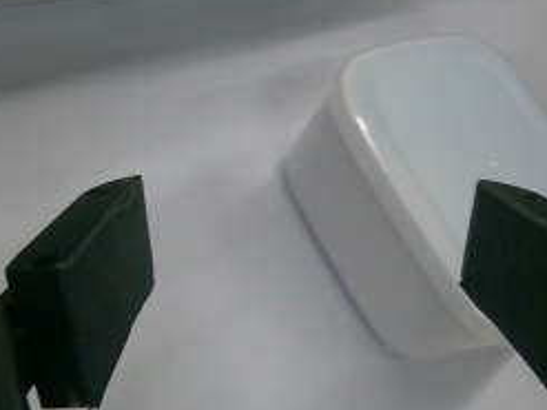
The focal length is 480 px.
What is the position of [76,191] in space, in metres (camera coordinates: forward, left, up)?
(0.184, 0.075, 0.005)

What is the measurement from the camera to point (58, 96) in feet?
0.653

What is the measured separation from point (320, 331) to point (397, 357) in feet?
0.127

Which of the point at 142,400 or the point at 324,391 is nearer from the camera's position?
the point at 142,400

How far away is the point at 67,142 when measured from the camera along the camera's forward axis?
19.2 centimetres

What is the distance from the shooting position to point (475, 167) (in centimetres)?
18.2

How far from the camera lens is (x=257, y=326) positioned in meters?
0.188

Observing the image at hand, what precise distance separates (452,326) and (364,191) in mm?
57

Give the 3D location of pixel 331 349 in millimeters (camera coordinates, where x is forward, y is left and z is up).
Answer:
(196, -24, -59)

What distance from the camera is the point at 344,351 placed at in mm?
198

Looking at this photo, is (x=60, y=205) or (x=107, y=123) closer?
(x=60, y=205)

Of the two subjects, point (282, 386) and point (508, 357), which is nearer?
point (282, 386)

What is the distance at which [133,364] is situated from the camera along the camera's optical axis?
164mm

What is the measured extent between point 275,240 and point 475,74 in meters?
0.114

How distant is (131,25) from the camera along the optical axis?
231 millimetres

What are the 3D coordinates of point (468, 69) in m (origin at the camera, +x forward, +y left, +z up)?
(0.211, -0.085, 0.059)

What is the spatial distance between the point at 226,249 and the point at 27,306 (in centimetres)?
12.8

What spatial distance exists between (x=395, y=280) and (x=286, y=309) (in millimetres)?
46

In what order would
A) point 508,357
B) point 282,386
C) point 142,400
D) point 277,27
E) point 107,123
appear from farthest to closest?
point 277,27 > point 508,357 > point 107,123 > point 282,386 > point 142,400

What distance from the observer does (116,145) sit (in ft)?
0.655

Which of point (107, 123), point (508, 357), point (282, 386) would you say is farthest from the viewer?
point (508, 357)

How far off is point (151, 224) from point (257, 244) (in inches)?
1.77

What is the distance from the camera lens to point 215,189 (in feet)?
0.686
